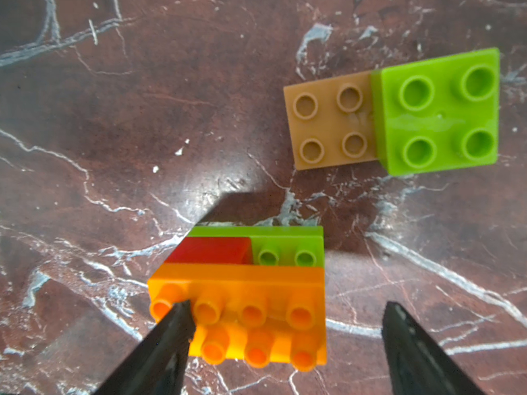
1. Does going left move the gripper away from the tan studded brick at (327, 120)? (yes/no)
Yes.
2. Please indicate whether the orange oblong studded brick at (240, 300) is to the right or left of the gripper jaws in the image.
Left.
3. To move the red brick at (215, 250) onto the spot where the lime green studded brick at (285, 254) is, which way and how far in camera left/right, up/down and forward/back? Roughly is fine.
1 inch right, 0 inches down and 0 inches forward.
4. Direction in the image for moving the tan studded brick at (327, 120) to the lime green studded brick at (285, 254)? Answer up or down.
Down.
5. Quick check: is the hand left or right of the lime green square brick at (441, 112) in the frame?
Left.
